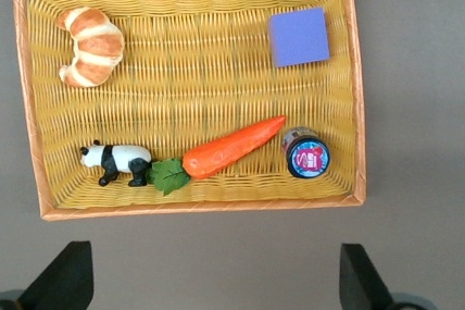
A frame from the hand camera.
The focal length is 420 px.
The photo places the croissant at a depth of 0.495 m.
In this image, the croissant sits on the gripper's left.
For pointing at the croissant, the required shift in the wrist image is up.
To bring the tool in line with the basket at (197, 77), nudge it left.
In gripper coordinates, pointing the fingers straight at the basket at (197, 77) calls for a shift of 0.049 m to the left and 0.069 m up.
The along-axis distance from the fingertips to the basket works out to 0.392 m.
